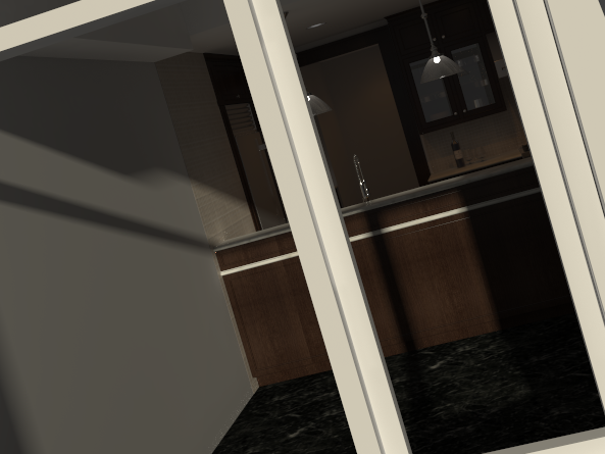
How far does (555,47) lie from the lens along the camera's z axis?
2.27 m

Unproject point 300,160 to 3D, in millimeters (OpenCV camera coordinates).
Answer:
(-6, -184, 2489)

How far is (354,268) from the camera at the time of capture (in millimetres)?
2514

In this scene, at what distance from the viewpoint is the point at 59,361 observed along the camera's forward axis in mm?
4161

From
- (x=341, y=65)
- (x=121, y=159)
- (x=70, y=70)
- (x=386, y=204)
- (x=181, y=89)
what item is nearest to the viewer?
(x=70, y=70)

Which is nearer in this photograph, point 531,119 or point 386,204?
point 531,119

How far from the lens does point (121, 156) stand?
213 inches

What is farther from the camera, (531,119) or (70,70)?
(70,70)

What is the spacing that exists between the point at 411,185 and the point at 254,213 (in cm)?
567

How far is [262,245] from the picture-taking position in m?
6.51

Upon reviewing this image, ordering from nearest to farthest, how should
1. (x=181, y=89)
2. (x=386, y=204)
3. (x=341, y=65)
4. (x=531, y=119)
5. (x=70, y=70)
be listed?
(x=531, y=119)
(x=70, y=70)
(x=386, y=204)
(x=181, y=89)
(x=341, y=65)

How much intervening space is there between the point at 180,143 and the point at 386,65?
359 cm

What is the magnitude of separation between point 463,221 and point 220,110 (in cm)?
247

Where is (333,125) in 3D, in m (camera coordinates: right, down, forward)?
(0.43, -1.42, 12.58)

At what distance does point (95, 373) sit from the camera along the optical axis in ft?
14.6

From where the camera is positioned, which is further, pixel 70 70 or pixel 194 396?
pixel 194 396

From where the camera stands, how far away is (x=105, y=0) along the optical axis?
2446 millimetres

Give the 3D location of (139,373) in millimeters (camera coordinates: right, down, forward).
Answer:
(-875, 784, 4913)

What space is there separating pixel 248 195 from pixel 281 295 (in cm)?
148

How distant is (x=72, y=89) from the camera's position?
4977 millimetres

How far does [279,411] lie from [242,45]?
13.1 feet

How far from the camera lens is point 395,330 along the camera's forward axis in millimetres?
6426

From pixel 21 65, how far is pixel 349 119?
8.90 m
